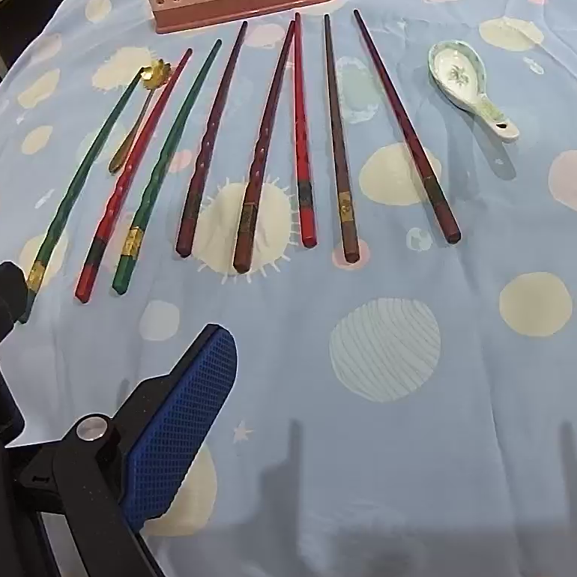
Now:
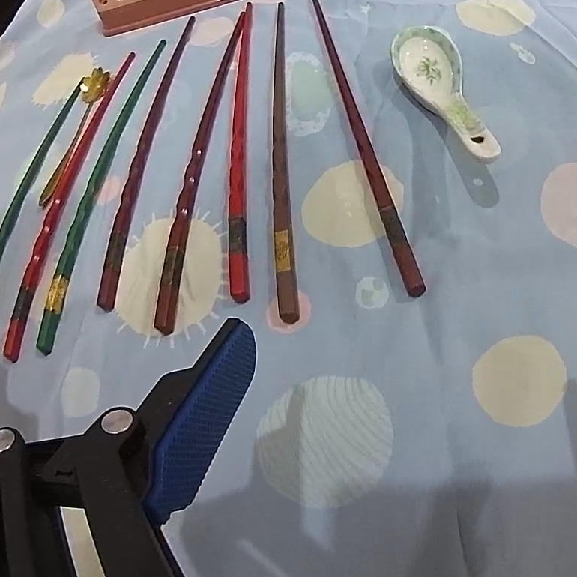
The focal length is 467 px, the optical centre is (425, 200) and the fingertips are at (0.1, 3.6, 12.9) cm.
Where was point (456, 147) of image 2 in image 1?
[482, 135]
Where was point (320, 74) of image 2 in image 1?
[366, 76]
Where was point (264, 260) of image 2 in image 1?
[328, 215]
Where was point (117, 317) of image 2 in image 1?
[196, 260]
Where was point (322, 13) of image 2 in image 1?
[364, 26]
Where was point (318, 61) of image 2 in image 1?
[364, 65]
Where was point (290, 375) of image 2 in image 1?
[355, 299]
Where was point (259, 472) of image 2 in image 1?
[332, 372]
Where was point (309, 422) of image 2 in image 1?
[373, 332]
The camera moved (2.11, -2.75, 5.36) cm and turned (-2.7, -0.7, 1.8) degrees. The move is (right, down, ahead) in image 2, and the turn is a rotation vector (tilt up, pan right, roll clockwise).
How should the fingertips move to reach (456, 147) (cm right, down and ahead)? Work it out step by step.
In image 1: (482, 135)
Lens distortion: small
With the camera's turn undone = (482, 135) rotated by (2.7, 0.7, -1.8) degrees = (486, 110)
Parallax in y = 110 - 147 = -37 px
Pixels from centre = 110 - 200 = -90 px
Depth = (focal length · move down - pixels from centre · move ahead) / parallax = (467 · (-2.75) - (-90) · 5.36) / (-37) = (-1284.25 - (-482.4)) / (-37) = -801.85 / (-37) = 21.7 cm
Right of the camera = (x - centre x) · depth / focal length = (456 - 425) · 21.7 / 467 = 1.4 cm
Down from the camera = (y - centre y) · depth / focal length = (147 - 200) · 21.7 / 467 = -2.5 cm
From the fingertips = (right, down, depth) - fingertips = (1.4, -2.5, 21.7) - (0.1, 3.6, 12.9) = (1.3, -6.1, 8.8) cm
Is that point where the fingertips would close? no
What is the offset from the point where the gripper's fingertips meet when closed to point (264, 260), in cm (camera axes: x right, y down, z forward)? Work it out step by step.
In image 1: (328, 215)
Lens distortion: too large to triangulate
Depth by eye ≈ 18.9 cm
Right of the camera ≈ -6.8 cm
Down from the camera ≈ 2.5 cm
From the fingertips = (right, down, depth) - fingertips = (-6.8, 2.5, 18.9) - (0.1, 3.6, 12.9) = (-6.9, -1.1, 6.0) cm
Is that point where the fingertips would close? no
